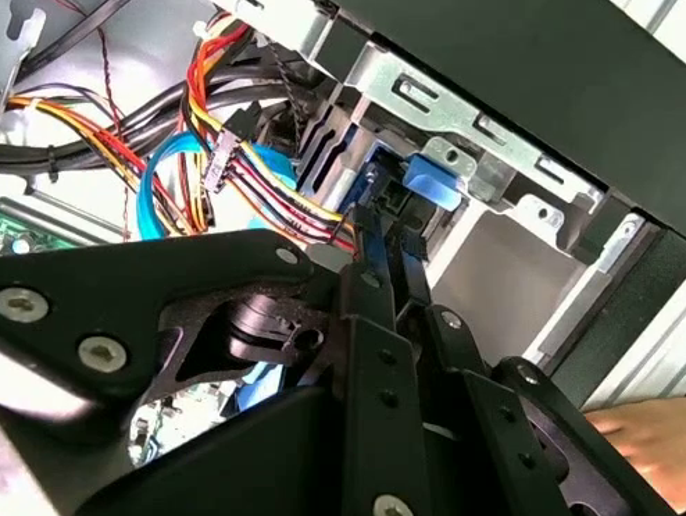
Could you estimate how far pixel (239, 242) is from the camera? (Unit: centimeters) 10.6 cm
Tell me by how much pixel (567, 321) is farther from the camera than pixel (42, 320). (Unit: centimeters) 10.8 cm
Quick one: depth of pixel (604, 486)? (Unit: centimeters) 9.5 cm
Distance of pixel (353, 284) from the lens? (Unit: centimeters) 11.6 cm
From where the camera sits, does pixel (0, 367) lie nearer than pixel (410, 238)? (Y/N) Y
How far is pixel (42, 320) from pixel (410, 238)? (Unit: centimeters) 10.8 cm
